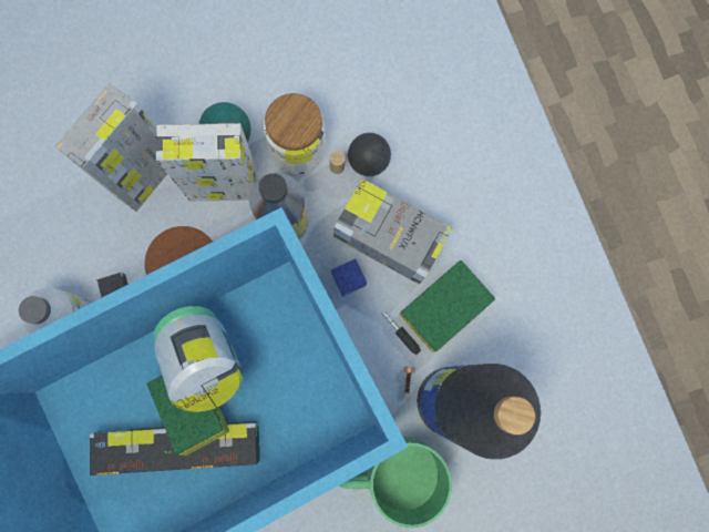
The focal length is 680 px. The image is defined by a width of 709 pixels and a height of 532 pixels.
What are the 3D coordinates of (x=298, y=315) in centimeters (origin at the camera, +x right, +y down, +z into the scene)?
(-7.2, 6.3, 87.3)

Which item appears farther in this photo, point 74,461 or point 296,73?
point 296,73

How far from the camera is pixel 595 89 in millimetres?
1631

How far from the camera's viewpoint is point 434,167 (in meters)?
0.91

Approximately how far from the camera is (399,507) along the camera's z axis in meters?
0.84

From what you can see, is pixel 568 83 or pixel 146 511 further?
pixel 568 83

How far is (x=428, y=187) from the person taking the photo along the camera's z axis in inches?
35.75

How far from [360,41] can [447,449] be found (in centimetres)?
55.5

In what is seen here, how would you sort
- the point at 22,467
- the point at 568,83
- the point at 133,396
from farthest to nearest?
the point at 568,83 > the point at 133,396 > the point at 22,467

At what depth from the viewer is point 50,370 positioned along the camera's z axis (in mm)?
775

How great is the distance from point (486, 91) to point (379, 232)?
268 millimetres

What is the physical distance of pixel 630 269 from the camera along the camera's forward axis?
1.56 m

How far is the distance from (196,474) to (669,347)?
3.759 ft

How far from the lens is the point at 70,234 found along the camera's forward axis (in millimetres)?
883

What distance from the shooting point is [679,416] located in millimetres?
1514

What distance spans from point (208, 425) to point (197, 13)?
21.77 inches

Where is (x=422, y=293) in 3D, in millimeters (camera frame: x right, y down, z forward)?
(86, 34, 857)
